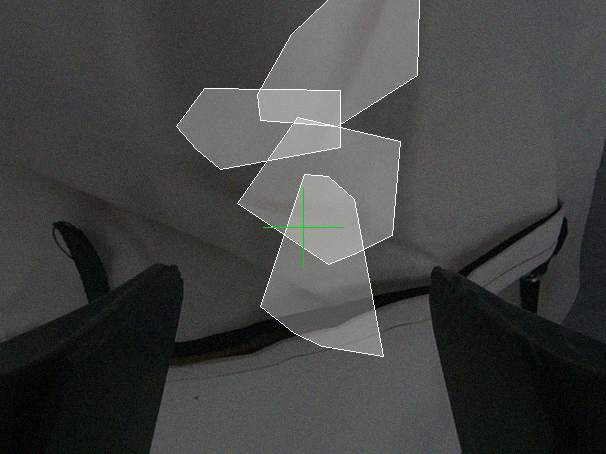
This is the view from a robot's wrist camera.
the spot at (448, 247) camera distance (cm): 18.7
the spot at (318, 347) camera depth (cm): 18.6
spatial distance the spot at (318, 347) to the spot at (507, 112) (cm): 11.2
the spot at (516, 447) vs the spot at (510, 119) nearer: spot at (516, 447)
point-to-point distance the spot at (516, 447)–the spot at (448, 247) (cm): 10.6
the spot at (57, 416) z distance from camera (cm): 7.8
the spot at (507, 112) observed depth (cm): 16.9
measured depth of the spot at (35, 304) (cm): 16.5
